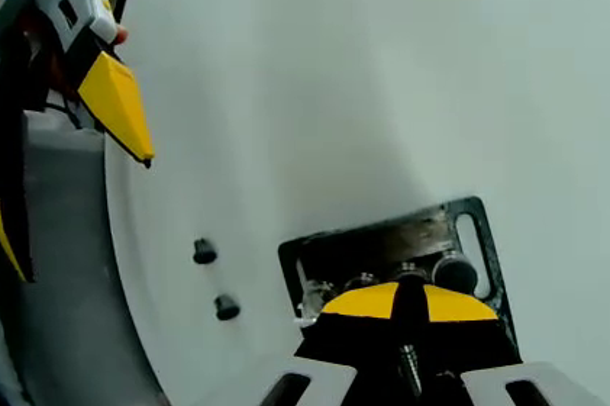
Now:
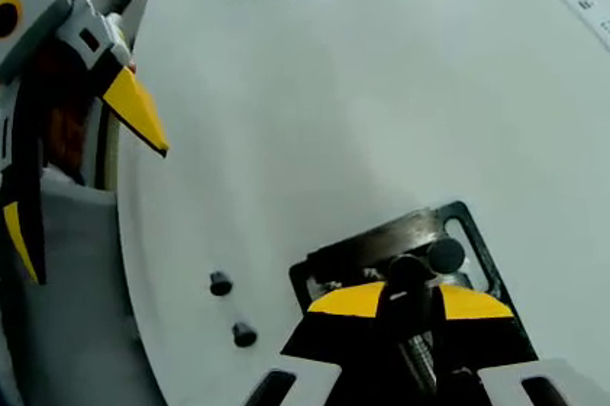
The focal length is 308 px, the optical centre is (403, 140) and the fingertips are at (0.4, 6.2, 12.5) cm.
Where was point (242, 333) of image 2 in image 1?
[226, 308]
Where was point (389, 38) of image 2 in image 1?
out of view
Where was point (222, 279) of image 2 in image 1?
[207, 248]
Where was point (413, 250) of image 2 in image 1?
[420, 259]
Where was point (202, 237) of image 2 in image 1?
[194, 206]
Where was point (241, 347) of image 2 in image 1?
[223, 320]
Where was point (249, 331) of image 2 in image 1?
[233, 305]
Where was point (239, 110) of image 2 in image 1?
[246, 67]
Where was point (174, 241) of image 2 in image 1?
[162, 203]
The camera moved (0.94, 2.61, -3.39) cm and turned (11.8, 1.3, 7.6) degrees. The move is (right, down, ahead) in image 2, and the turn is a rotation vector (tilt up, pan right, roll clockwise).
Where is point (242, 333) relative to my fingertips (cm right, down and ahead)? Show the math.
In image 1: (226, 308)
Lens distortion: significant, but it mostly cancels in the depth
Without the rotation = (226, 308) rotated by (-11.8, -1.3, -7.6) degrees = (219, 434)
Shift in y = 434 − 333 = 101 px
Pixels from centre = 434 − 140 = 294 px
Depth = (focal length × move down − pixels from centre × move ahead) / shift = (308 × 2.61 − 294 × (-3.39)) / 101 = (803.88 − (-996.66)) / 101 = 1800.54 / 101 = 17.8 cm
Right of the camera ≈ -12.3 cm
Down from the camera ≈ 14.8 cm
From the fingertips = (right, down, depth) − fingertips = (-12.3, 14.8, 17.8) − (0.4, 6.2, 12.5) = (-12.7, 8.6, 5.3) cm
If I closed now, would that point be between the fingertips? no
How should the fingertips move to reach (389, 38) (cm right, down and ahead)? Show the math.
In image 1: out of view, so can't triangulate
Estimated depth ≈ 28.9 cm
Right of the camera ≈ -1.5 cm
Down from the camera ≈ -10.0 cm
From the fingertips = (right, down, depth) − fingertips = (-1.5, -10.0, 28.9) − (0.4, 6.2, 12.5) = (-1.9, -16.2, 16.4) cm
If I closed now, would that point be between the fingertips? no
